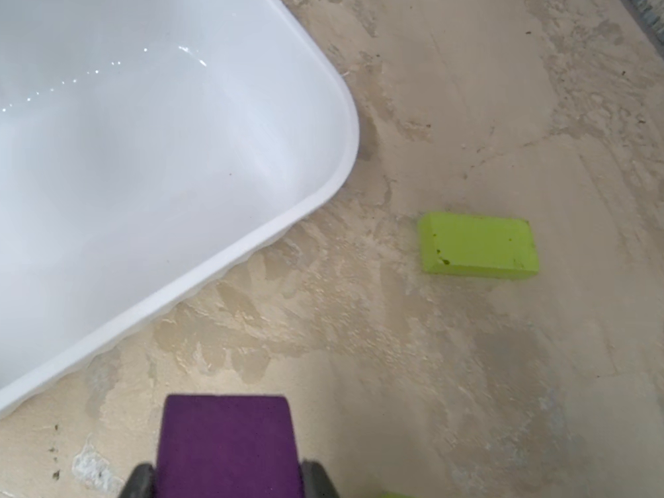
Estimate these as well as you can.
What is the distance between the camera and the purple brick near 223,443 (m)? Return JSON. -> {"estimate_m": 0.093}
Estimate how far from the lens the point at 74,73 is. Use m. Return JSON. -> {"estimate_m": 0.226}
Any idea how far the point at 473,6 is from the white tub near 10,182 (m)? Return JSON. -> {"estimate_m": 0.349}
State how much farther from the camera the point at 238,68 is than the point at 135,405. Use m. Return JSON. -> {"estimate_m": 0.058}
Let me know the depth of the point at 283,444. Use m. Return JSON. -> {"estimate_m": 0.095}
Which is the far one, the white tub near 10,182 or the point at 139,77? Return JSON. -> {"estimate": "point at 139,77"}
